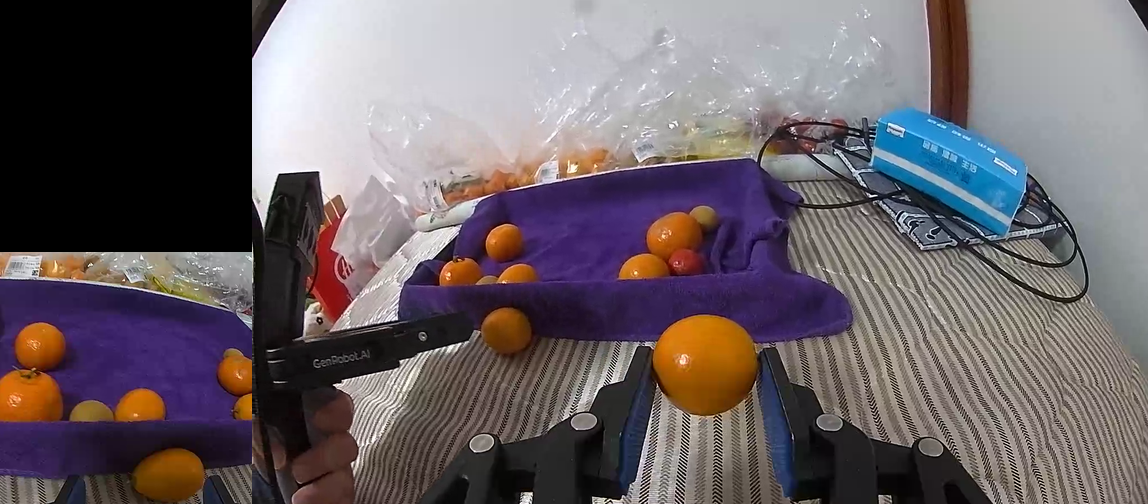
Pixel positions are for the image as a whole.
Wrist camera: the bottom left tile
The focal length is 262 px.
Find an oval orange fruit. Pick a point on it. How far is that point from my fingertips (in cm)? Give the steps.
Where the fingertips would meet: at (143, 482), depth ≈ 13.1 cm
Oval orange fruit: at (167, 474), depth ≈ 14.1 cm
Ahead = object depth - fingertip depth = 14.1 - 13.1 = 1.0 cm
Right of the fingertips ≈ 1.3 cm
Down from the fingertips ≈ -0.2 cm
Straight-line distance = sqrt(ahead^2 + right^2 + down^2) = sqrt(1.0^2 + 1.3^2 + (-0.2)^2) = 1.7 cm
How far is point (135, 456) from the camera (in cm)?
15.0
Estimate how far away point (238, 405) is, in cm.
21.0
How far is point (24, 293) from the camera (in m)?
0.24
